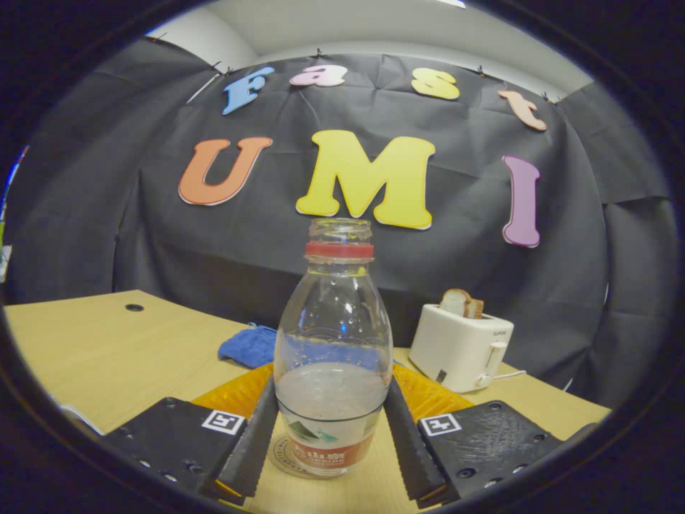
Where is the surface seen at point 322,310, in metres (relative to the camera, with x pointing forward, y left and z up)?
(0.098, 0.009, -0.027)

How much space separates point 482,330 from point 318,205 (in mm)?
539

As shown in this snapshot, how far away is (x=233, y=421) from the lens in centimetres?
5.8

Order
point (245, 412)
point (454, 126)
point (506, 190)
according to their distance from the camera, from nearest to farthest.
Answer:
point (245, 412) < point (506, 190) < point (454, 126)

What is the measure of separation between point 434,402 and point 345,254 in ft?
0.302

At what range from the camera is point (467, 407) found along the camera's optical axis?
0.064 meters

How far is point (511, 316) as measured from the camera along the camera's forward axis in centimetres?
53.6

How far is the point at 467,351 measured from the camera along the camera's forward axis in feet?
1.113

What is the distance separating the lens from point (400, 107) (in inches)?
24.84

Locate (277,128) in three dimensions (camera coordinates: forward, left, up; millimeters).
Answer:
(689, 231, 536)

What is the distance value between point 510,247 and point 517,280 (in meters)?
0.118

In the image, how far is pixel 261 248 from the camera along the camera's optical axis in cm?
63.0

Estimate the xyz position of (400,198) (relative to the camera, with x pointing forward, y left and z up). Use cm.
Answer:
(59.7, -16.1, 18.2)

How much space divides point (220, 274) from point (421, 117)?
897mm

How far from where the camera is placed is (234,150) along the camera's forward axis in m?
0.690

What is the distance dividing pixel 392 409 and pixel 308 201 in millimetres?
624

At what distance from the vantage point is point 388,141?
2.023 feet

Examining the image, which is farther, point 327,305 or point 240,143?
point 240,143

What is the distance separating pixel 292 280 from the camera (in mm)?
615

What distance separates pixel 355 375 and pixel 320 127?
80.3 cm

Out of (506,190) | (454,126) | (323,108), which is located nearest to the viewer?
(506,190)

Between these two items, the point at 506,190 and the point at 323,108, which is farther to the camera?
the point at 323,108

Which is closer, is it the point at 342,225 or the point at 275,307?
the point at 342,225
